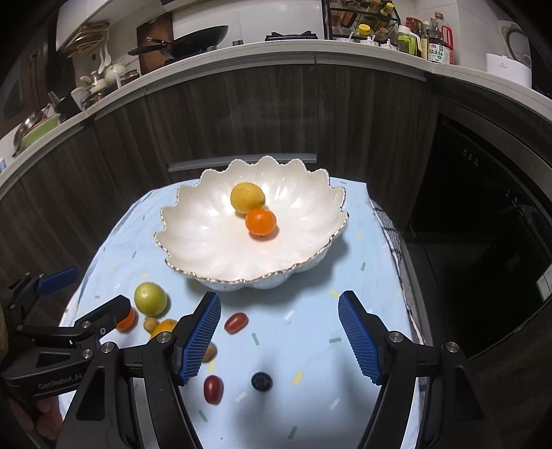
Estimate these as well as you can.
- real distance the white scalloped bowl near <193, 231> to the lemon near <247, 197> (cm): 11
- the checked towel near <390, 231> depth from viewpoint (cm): 33
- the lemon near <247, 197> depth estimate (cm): 34
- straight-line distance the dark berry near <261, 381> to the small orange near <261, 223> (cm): 21
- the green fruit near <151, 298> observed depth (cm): 23
